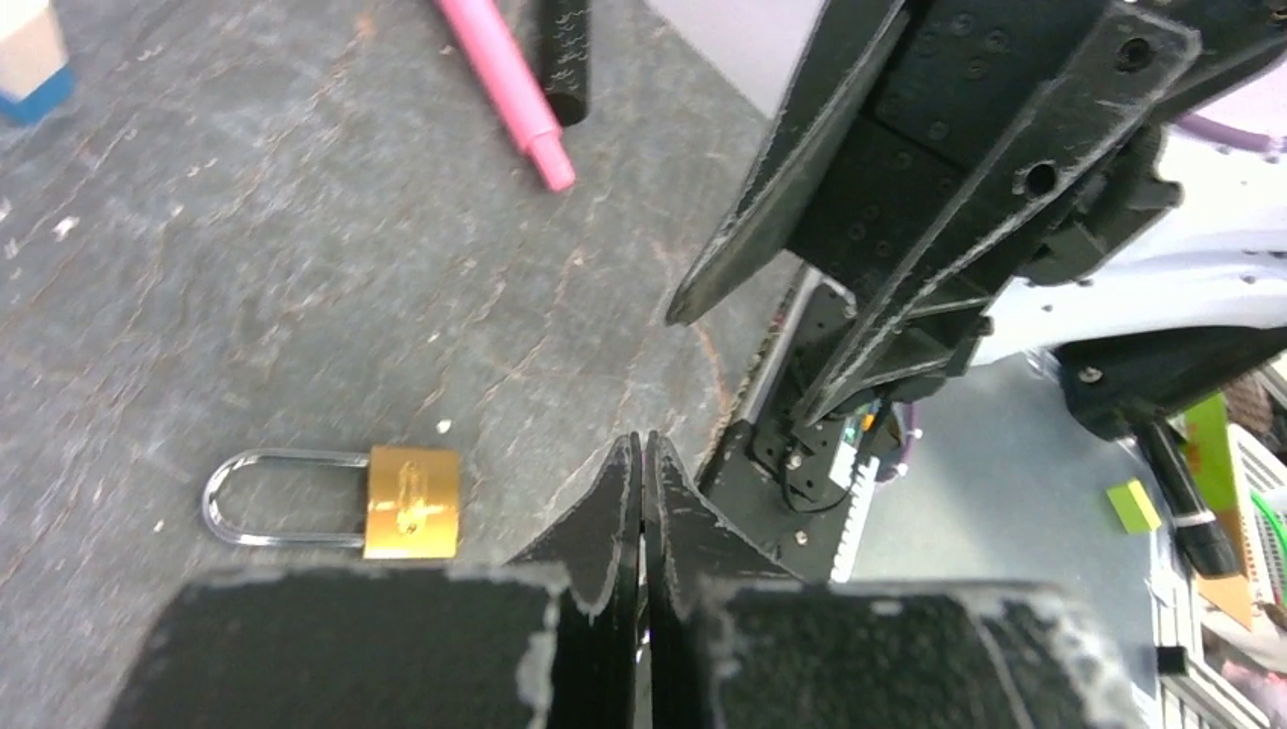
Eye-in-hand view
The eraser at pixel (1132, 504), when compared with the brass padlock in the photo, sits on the right.
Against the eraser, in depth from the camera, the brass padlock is closer.
